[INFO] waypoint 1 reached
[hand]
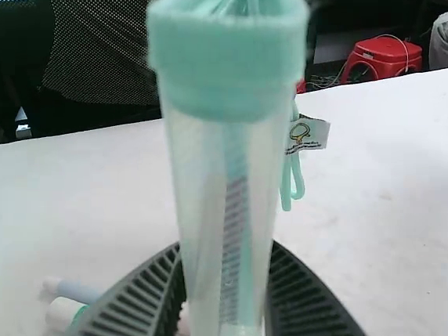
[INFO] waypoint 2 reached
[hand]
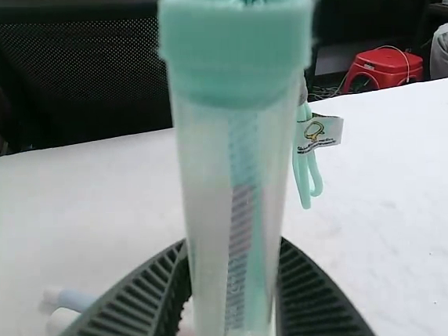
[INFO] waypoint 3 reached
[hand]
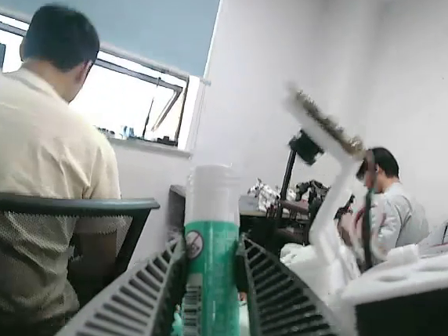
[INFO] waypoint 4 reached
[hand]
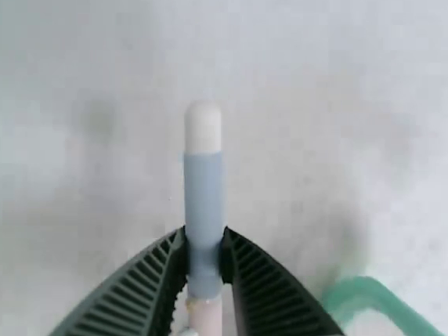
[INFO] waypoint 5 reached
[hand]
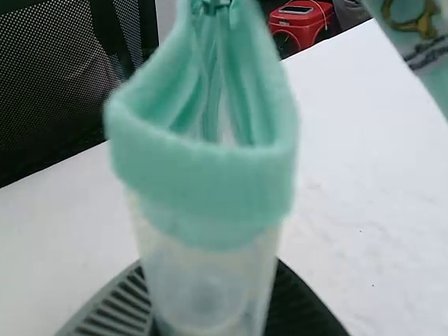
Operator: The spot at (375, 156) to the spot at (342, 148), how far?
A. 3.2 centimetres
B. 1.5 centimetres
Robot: A. 3.2 centimetres
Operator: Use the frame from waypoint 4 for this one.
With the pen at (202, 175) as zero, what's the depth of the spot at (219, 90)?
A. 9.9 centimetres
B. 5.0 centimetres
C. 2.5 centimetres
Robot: B. 5.0 centimetres
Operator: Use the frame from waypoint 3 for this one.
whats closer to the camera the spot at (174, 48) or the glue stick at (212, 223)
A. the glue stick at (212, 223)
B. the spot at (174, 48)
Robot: A. the glue stick at (212, 223)
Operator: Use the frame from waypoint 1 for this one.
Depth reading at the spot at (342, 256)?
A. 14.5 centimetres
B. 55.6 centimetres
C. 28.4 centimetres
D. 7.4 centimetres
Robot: C. 28.4 centimetres
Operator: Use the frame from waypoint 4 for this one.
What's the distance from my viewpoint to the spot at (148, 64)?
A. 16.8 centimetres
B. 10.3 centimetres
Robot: A. 16.8 centimetres
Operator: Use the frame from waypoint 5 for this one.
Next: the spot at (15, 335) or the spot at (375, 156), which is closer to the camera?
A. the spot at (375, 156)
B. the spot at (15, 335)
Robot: B. the spot at (15, 335)
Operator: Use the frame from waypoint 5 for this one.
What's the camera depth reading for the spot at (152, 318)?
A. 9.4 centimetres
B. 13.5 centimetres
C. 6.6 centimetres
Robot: A. 9.4 centimetres
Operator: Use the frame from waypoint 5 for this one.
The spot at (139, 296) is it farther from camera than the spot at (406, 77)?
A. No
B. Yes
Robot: A. No
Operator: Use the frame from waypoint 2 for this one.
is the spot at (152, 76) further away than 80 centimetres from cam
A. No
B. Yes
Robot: A. No
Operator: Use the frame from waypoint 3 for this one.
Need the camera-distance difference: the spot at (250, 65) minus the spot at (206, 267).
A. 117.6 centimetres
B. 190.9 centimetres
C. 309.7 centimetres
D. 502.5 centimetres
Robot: C. 309.7 centimetres
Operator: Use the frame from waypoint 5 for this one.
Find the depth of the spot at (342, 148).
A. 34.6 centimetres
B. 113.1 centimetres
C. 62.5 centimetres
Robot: A. 34.6 centimetres
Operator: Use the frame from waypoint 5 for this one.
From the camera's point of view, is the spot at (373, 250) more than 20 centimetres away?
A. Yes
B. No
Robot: A. Yes
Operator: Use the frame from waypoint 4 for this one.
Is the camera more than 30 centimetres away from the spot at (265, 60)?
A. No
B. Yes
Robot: A. No
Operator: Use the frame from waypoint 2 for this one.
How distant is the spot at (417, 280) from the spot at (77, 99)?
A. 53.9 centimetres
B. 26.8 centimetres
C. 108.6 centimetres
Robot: A. 53.9 centimetres
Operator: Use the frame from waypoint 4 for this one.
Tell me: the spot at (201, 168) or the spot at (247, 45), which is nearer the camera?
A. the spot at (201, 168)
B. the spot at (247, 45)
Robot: A. the spot at (201, 168)
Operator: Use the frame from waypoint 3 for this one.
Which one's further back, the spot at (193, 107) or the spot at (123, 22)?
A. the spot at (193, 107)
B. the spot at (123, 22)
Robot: A. the spot at (193, 107)
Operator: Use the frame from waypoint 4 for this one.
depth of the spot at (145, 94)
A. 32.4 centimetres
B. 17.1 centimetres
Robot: B. 17.1 centimetres
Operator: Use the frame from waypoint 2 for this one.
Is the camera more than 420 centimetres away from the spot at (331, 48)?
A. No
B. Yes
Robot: A. No
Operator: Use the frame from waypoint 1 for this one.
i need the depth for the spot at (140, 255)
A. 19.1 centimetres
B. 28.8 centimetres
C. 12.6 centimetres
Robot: B. 28.8 centimetres
